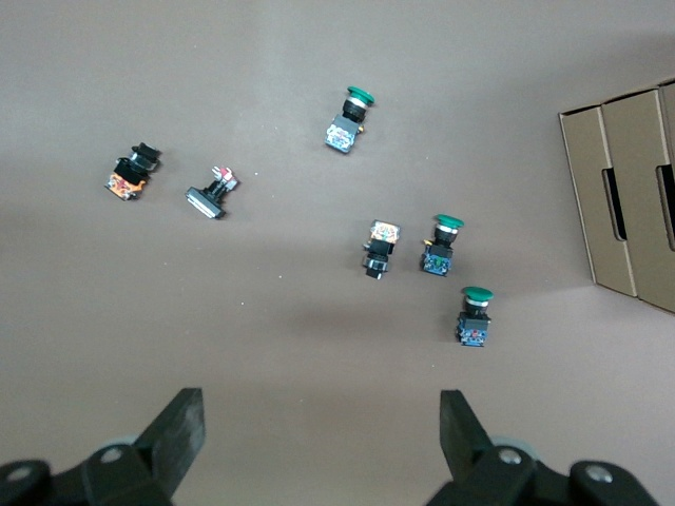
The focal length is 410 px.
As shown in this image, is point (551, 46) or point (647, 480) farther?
point (647, 480)

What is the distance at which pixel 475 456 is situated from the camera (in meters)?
0.112

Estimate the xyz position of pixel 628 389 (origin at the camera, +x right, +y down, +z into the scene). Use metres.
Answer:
(0.424, 0.199, 0.595)

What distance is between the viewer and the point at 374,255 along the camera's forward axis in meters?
0.546

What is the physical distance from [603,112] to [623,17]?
0.167 m

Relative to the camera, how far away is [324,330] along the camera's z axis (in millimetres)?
585

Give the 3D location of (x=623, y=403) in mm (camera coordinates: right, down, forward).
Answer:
(420, 221, 599)

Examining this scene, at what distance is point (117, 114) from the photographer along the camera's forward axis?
1.764 ft

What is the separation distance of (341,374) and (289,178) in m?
0.290

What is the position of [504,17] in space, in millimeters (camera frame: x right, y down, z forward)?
(208, -301, 512)

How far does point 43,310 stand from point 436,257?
0.564m

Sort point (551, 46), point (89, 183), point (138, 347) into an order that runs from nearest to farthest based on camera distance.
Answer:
1. point (551, 46)
2. point (89, 183)
3. point (138, 347)

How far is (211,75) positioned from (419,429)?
1.899 ft

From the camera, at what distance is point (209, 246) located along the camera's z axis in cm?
56.6

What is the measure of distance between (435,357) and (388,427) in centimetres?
12.9

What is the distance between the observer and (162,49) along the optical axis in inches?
20.60

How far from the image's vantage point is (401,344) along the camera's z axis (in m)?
0.587

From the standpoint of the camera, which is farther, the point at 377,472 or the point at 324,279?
the point at 377,472

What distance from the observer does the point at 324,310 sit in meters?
0.580

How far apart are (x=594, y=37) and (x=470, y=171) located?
224mm

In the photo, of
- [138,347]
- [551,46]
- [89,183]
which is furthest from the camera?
[138,347]

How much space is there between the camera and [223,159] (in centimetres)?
54.6

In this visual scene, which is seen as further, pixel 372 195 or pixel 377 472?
pixel 377 472
